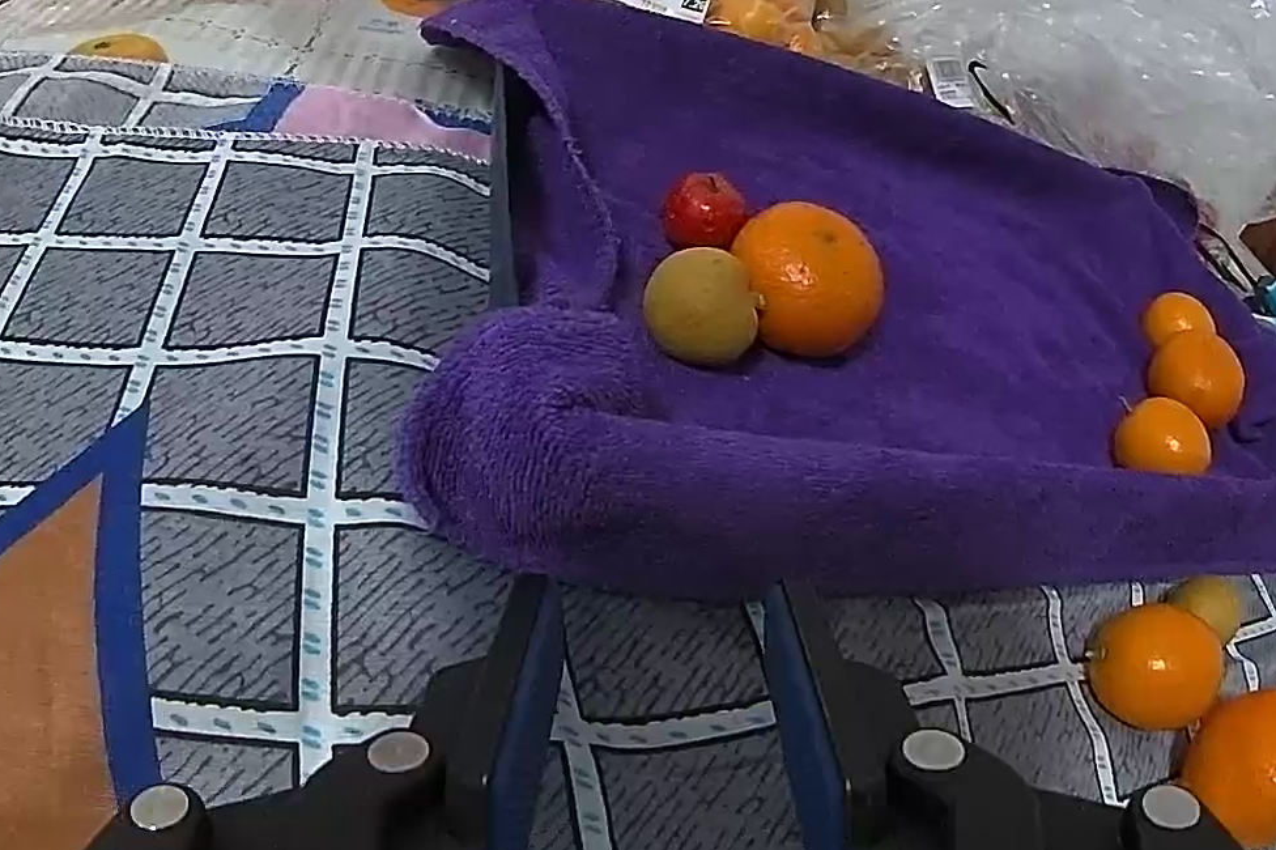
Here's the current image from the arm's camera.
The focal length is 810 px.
| the greenish fruit at (700, 306)_width | 26 mm. |
| range to the purple towel | 227 mm. |
| the small red fruit at (706, 211)/the checked cloth farther from lens | The small red fruit. |
